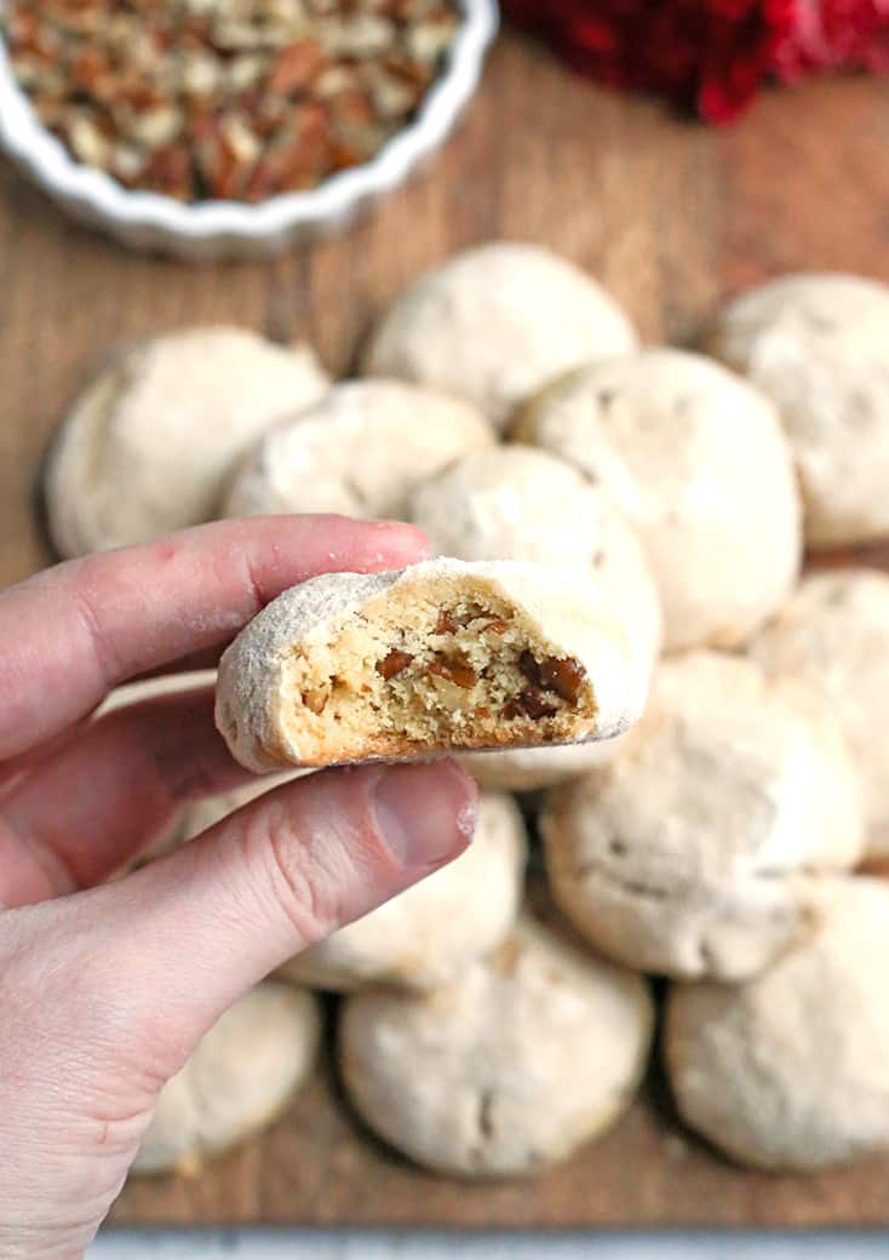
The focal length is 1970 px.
(1) Distance of the round white cookie seen at (540, 534) relative to the bitten cookie seen at (424, 665)?
Solution: roughly 8.8 centimeters
(2) I want to know how far the bitten cookie seen at (424, 665) is from the camera.
Solution: roughly 26.7 centimeters
(3) What's the distance to the round white cookie seen at (540, 534) from the camera position?
Solution: roughly 35.0 centimeters
(4) Say the depth of the spot at (873, 497).
Solution: roughly 41.0 centimeters
(5) Which would the camera see as farther away: the spot at (199, 106) or the spot at (237, 559)?
Solution: the spot at (199, 106)
(6) Measure the straight-line distance from the spot at (199, 106) to the spot at (35, 218).
Solution: roughly 5.0 centimeters
